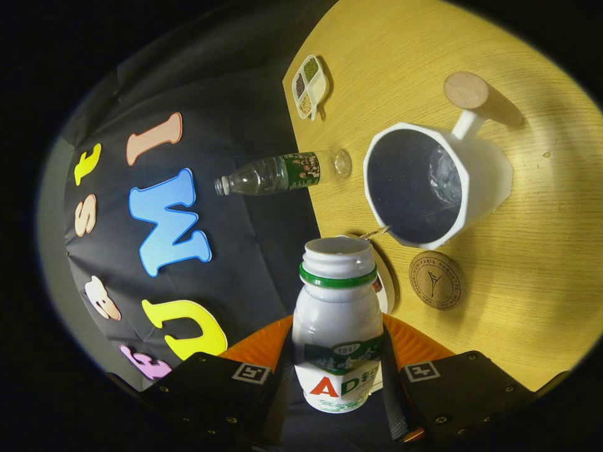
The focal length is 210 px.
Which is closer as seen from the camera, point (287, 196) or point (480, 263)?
point (480, 263)

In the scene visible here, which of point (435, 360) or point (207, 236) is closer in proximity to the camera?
point (435, 360)

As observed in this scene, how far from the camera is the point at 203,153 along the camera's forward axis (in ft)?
2.064

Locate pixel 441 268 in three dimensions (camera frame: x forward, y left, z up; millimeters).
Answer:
(179, -147, -52)

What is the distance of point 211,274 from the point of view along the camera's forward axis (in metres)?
0.600

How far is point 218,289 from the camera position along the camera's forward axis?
1.962ft

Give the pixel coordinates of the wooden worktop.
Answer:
(536, 251)

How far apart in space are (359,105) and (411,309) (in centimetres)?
36.4

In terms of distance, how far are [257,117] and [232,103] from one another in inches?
6.01

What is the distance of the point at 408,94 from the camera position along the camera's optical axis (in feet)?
0.523

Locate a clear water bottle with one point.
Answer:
(284,174)

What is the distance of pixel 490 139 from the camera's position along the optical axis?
0.095 m

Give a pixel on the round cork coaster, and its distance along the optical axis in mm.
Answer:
(435, 280), 189 mm

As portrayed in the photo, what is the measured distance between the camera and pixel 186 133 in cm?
61.9

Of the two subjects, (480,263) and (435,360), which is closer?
(435,360)

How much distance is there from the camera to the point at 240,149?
652 mm

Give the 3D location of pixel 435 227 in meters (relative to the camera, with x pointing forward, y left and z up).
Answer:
(0.099, -0.075, 0.000)

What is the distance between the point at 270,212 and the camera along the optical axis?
25.44 inches

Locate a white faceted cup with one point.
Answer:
(435, 182)

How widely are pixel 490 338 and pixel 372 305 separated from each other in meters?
0.186

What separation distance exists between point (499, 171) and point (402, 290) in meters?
0.246

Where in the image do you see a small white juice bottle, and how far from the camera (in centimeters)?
[338,326], 8.9 centimeters

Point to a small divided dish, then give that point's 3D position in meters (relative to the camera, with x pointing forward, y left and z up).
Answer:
[310,86], at (0.353, 0.000, 0.352)
